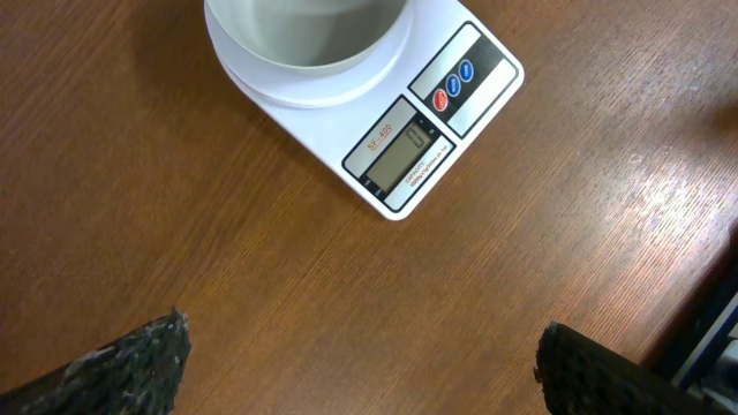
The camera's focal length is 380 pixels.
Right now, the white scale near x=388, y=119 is 8 inches from the gripper tips.
